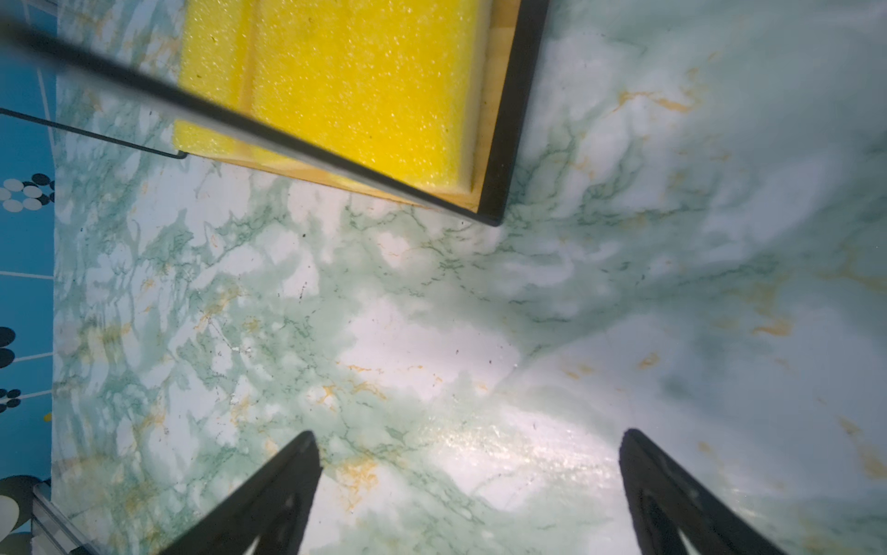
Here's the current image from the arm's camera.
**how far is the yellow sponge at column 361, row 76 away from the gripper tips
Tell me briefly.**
The yellow sponge at column 361, row 76 lies roughly 5.9 inches from the fingertips.

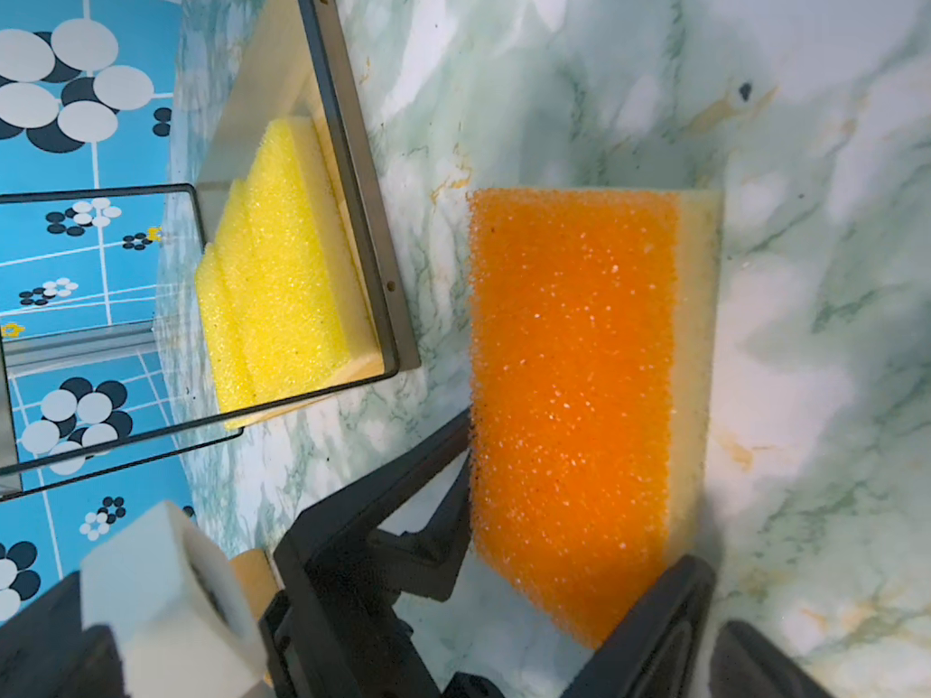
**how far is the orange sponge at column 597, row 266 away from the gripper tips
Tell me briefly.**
The orange sponge at column 597, row 266 lies roughly 3.4 inches from the fingertips.

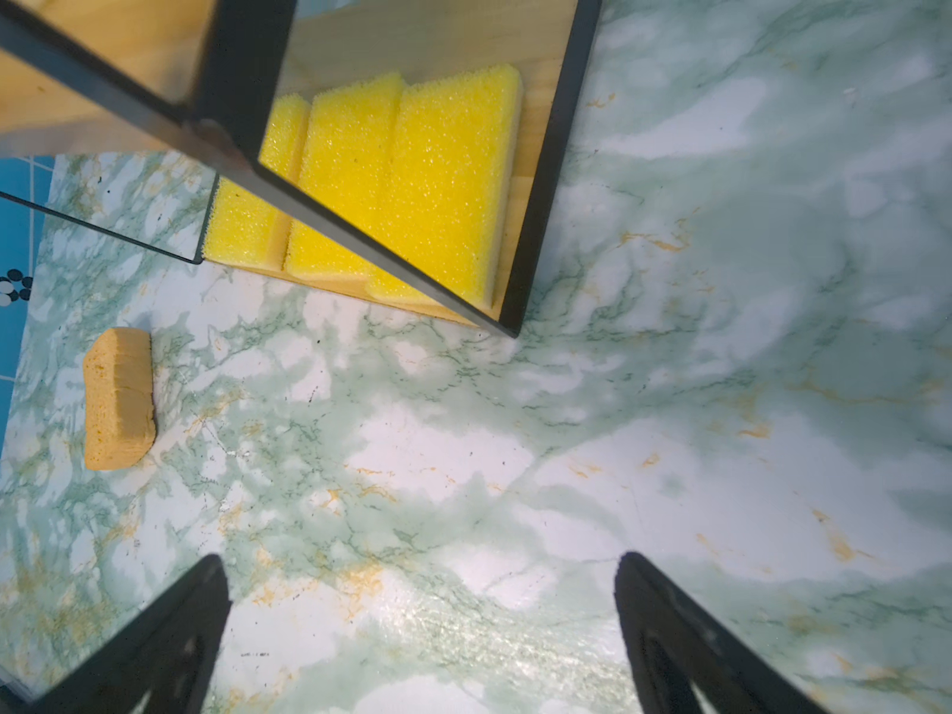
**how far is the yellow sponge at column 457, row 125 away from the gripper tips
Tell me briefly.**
The yellow sponge at column 457, row 125 lies roughly 7.8 inches from the fingertips.

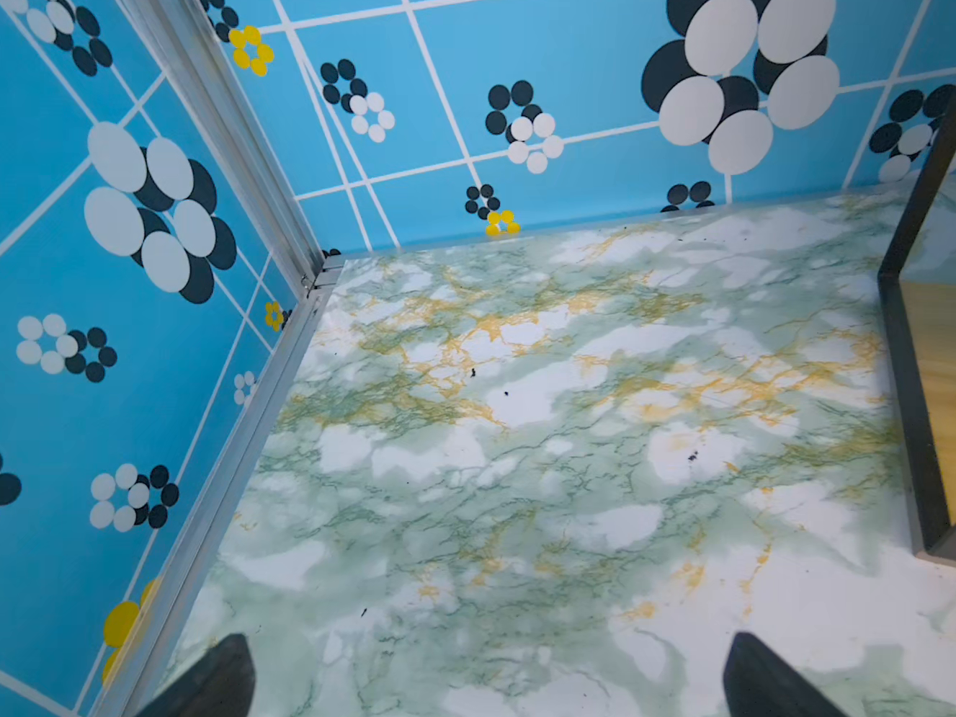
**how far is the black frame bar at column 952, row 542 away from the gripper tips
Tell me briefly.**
The black frame bar at column 952, row 542 lies roughly 9.7 inches from the fingertips.

